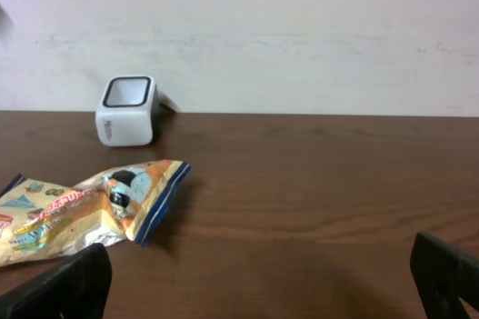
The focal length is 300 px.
the printed snack pouch forward separation from the gripper tips along the gripper's pointing direction = 6.5 inches
L/R offset from the jaws to the printed snack pouch = Left 8.1 inches
